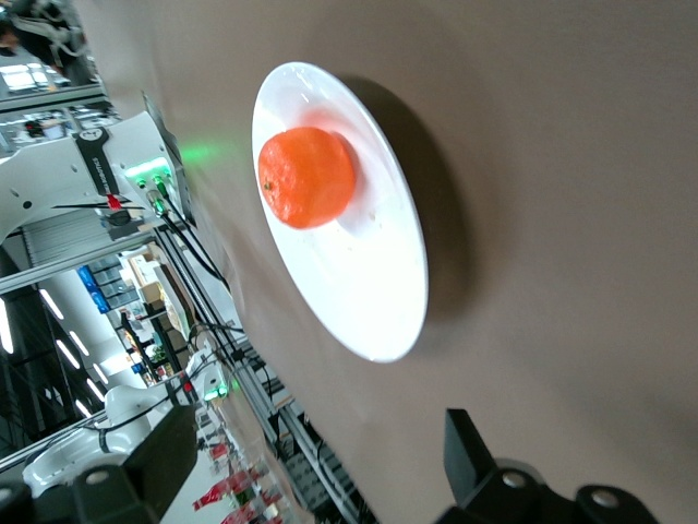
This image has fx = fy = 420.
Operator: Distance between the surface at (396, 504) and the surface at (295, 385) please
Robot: Around 25.0 centimeters.
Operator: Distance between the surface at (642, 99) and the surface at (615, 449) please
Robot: Around 16.4 centimeters.
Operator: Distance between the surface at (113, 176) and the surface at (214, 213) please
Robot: Around 24.7 centimeters.
